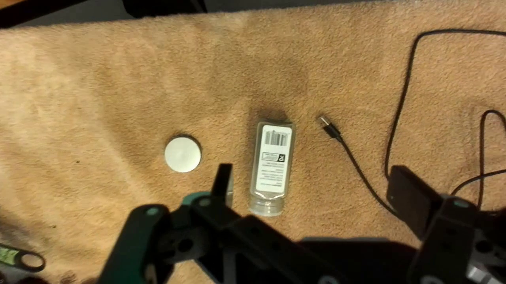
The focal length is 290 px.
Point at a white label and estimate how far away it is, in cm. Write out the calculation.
Pixel: (276, 134)
Edge pixels: (270, 192), (278, 126)
Size in the image = √((278 - 270)² + (192 - 126)²) = 66 px
Actual size ≈ 7.2 cm
Depth = focal length × actual size / size in the image = 290 × 7.2 / 66 = 31.6 cm
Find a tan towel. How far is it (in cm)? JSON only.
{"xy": [116, 85], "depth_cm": 33.8}
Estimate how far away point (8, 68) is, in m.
0.336
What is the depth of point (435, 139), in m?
0.345
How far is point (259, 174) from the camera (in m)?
0.310
